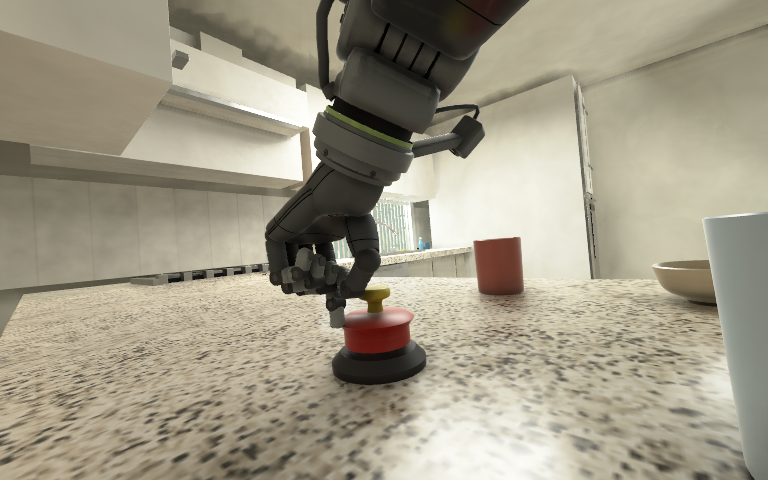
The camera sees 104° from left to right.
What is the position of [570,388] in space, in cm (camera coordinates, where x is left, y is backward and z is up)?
(-11.8, -19.1, -9.4)

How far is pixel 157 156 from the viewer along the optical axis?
1.72 meters

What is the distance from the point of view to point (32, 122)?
105.7 cm

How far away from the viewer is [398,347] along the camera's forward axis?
235 millimetres

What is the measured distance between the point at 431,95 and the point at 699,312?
0.39m

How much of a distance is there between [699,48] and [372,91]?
14.600ft

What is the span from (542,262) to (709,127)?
6.385ft

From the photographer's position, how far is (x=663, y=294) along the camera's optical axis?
0.42m

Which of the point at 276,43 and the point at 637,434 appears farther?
the point at 276,43

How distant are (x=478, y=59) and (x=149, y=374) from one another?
3.29m

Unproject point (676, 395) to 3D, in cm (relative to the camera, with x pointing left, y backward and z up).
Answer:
(-16.9, -17.4, -9.0)

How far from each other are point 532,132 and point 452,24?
372.1 centimetres

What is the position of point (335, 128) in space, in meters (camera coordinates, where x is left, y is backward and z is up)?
(0.027, -0.165, 0.061)

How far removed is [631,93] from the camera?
10.572 feet

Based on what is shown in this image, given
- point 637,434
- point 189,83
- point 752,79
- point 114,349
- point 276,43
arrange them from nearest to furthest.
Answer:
point 637,434, point 114,349, point 189,83, point 276,43, point 752,79

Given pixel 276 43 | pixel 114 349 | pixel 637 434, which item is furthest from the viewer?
pixel 276 43

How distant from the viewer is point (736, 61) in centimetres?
274.0

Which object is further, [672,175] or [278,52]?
[672,175]

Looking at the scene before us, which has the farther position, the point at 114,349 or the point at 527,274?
the point at 527,274

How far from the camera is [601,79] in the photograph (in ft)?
11.03

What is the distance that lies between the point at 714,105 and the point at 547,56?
5.386ft

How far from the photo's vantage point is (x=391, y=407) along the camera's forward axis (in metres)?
0.18

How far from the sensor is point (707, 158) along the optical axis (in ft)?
9.45
